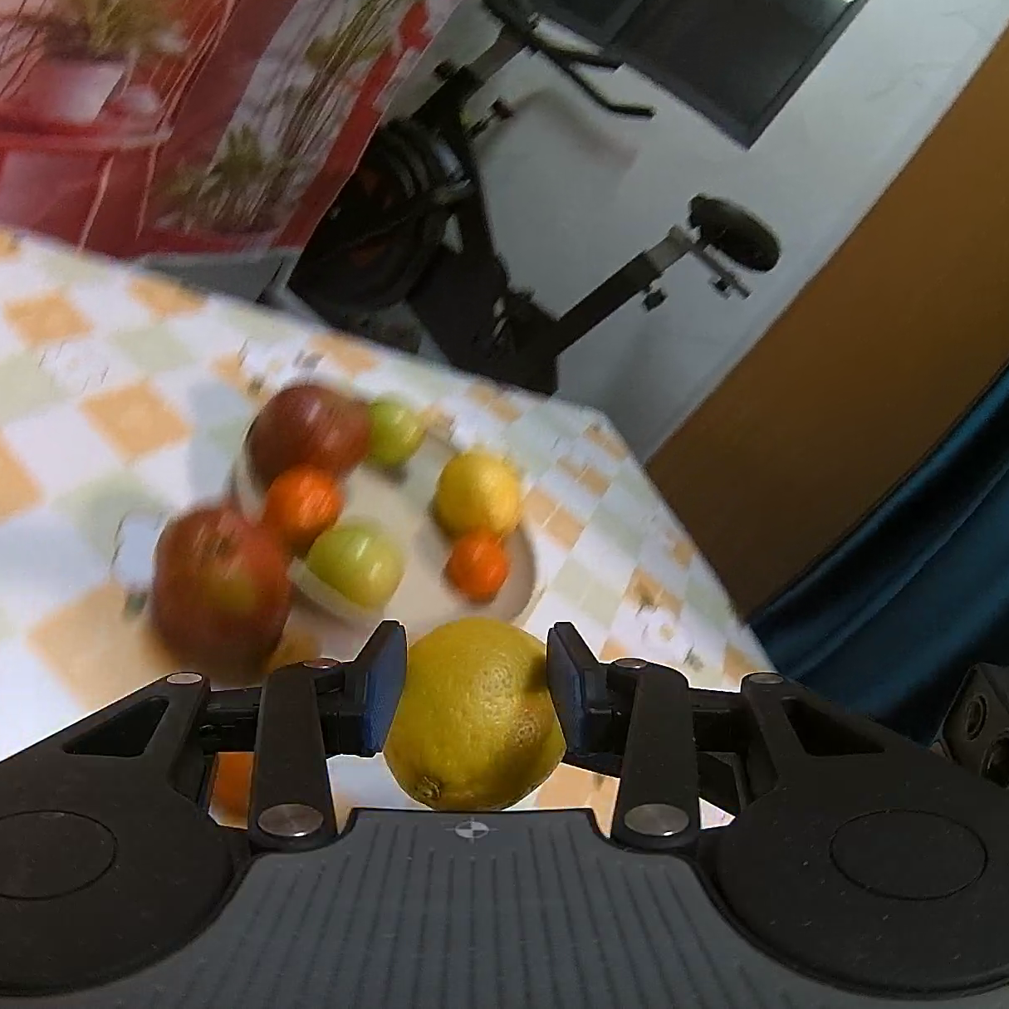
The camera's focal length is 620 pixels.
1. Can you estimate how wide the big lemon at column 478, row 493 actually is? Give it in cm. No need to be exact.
about 5cm
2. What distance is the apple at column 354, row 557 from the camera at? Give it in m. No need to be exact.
about 0.29m
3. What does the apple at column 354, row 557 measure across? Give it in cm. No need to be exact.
about 4cm
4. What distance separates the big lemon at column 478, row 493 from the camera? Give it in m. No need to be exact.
about 0.38m
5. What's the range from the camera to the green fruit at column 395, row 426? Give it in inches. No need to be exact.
about 15in
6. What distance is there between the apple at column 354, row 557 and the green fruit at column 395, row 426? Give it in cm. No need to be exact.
about 13cm
